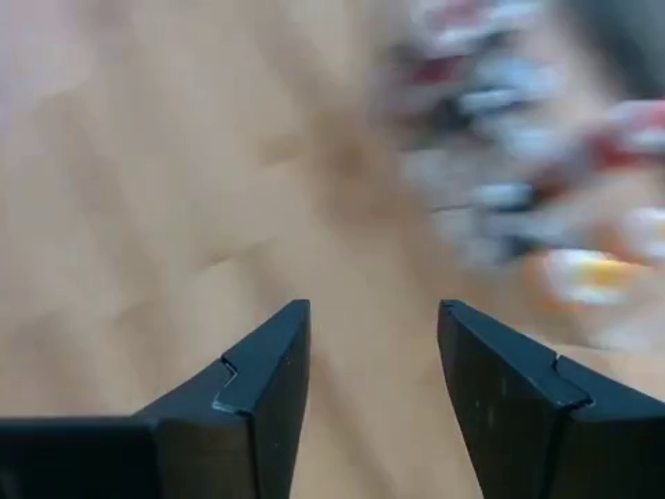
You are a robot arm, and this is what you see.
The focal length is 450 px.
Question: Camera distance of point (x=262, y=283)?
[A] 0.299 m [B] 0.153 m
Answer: A

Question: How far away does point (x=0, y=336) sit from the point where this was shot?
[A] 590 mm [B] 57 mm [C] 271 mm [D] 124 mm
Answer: C

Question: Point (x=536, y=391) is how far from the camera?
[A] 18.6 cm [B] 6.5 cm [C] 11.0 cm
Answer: B

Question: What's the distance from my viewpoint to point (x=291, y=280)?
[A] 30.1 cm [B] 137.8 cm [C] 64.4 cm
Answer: A

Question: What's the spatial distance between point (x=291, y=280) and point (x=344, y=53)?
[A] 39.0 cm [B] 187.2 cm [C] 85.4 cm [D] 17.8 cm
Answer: D

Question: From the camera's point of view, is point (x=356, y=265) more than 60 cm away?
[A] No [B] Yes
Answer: A

